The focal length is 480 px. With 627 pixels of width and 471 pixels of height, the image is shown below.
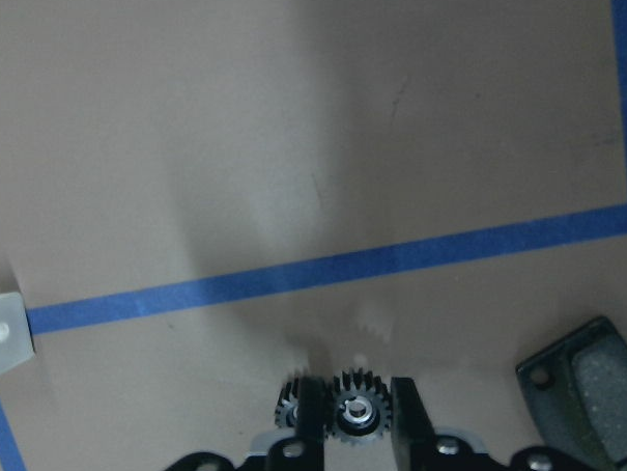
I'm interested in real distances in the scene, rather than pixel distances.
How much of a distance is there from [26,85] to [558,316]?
0.194 meters

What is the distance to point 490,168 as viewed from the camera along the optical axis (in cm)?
15.4

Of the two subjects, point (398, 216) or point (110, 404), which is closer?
point (398, 216)

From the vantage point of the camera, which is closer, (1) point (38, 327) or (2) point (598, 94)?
(2) point (598, 94)

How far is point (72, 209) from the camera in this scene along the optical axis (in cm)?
16.8

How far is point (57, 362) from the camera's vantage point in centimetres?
18.2

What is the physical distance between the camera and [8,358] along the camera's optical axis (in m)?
0.166

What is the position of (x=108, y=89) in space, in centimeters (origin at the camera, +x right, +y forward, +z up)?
(-6.7, 15.8, 4.8)

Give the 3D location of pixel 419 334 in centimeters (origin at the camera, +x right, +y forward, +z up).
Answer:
(3.7, 16.8, -3.5)

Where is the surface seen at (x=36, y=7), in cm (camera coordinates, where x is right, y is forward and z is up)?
(-8.8, 15.4, 7.3)

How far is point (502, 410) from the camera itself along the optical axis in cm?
17.2

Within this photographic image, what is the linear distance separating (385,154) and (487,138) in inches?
1.28

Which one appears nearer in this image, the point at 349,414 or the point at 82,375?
the point at 349,414

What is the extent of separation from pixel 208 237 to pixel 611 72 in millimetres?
138

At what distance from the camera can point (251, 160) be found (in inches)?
6.27

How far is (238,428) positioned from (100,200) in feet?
0.320

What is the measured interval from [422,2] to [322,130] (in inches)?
1.90

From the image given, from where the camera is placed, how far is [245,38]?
151 mm

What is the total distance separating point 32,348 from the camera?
178 mm

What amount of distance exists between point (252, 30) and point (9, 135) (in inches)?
3.55

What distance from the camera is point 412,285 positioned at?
0.165m
